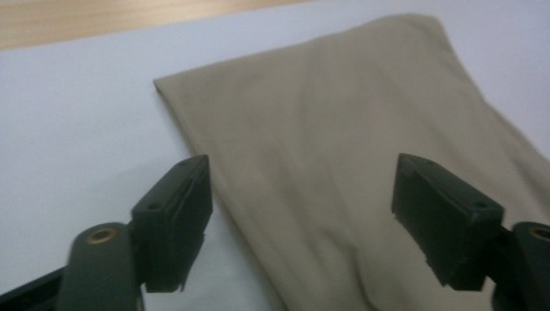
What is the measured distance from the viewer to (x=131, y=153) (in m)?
0.140

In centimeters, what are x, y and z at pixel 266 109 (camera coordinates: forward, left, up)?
(14.8, 0.5, 2.4)

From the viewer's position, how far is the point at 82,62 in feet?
0.542

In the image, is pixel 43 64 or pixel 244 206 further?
pixel 43 64

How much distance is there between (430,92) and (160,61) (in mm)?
164

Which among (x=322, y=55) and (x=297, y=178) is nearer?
(x=297, y=178)

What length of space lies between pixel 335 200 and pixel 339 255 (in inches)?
0.96

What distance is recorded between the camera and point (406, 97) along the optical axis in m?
0.163

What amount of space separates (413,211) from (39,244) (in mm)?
142

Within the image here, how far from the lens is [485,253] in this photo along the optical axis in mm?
66

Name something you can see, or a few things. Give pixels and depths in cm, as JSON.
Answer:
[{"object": "cloth", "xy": [337, 149], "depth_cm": 14.3}]

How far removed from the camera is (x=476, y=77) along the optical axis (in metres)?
0.221

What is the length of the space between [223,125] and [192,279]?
0.073 metres

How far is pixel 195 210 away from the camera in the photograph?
81 millimetres

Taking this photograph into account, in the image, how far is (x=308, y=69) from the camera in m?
0.165

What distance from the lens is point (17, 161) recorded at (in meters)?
0.129

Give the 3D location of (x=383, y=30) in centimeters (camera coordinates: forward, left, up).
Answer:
(18.8, -7.3, 8.4)

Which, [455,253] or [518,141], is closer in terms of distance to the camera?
[455,253]
